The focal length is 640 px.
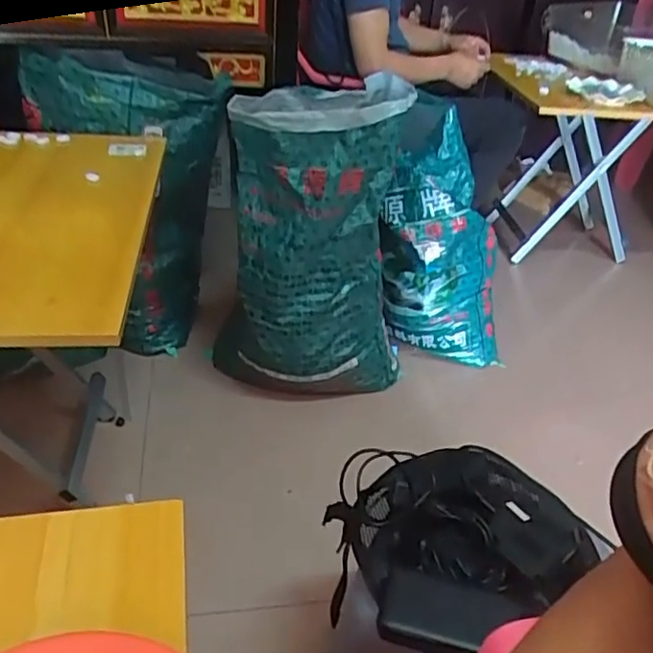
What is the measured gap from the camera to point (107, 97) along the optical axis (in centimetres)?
100.8

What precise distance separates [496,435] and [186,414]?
683 millimetres

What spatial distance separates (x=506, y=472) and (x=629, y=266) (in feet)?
3.86

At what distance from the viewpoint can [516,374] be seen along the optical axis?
1419mm

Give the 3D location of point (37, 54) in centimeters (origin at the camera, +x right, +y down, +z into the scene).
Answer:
(-45.2, -42.6, 99.6)

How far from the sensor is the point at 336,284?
3.662 feet

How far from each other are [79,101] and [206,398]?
57.0cm

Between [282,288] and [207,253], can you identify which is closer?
[282,288]

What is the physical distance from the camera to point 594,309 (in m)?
1.59

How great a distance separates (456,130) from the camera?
3.609 ft

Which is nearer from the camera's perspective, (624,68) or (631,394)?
(624,68)

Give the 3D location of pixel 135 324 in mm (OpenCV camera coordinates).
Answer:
(-385, -5, 1286)

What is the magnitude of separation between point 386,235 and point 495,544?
0.70m

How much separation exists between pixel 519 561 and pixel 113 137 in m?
0.84

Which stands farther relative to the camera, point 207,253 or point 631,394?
point 631,394

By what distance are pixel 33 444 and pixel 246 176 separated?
0.67 m

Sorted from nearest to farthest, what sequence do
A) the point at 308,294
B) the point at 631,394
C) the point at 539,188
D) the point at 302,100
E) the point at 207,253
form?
the point at 302,100
the point at 308,294
the point at 207,253
the point at 631,394
the point at 539,188

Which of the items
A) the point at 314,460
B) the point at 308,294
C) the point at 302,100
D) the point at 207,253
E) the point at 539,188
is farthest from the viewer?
the point at 539,188

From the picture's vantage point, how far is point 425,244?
3.961ft

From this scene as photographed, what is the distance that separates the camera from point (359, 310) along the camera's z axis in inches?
46.38

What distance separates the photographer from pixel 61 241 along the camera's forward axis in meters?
1.09

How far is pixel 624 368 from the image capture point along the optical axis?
152.6 centimetres

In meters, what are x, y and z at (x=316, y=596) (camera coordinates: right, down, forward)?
(-0.015, 0.405, 0.953)
